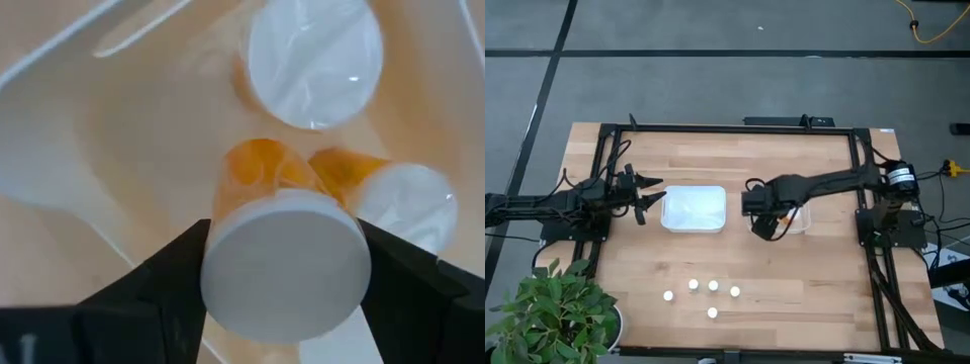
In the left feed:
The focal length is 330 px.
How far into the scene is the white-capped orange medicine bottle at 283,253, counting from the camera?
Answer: 84 mm
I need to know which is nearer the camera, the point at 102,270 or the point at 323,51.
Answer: the point at 323,51
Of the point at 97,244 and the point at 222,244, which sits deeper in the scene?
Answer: the point at 97,244
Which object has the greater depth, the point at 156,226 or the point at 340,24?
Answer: the point at 156,226
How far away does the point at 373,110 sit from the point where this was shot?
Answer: 181 mm
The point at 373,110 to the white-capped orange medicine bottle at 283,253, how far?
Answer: 130 mm
